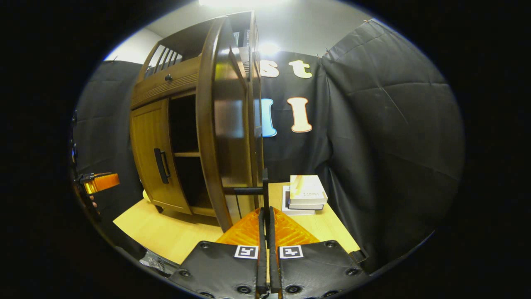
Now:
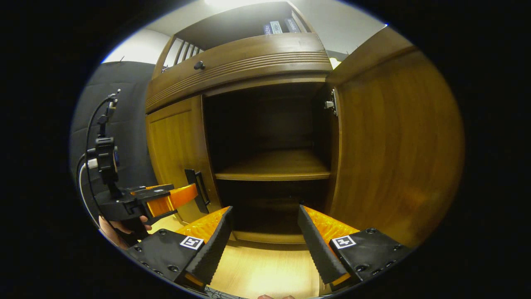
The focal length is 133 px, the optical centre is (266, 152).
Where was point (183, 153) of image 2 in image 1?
[154, 139]
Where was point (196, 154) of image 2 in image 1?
[162, 141]
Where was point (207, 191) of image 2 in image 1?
[168, 166]
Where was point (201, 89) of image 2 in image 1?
[169, 94]
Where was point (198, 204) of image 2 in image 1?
[162, 177]
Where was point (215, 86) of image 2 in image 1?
[177, 92]
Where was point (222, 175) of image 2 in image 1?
[178, 154]
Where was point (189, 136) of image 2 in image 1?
[159, 126]
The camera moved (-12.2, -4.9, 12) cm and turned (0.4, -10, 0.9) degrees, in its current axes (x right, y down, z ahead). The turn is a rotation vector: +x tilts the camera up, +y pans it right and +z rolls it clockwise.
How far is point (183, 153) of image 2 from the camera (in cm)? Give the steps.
In image 1: (154, 139)
Lens distortion: too large to triangulate
Depth ~ 29.4 cm
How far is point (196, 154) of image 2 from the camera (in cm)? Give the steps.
In image 1: (162, 141)
Lens distortion: too large to triangulate
Depth ~ 28.6 cm
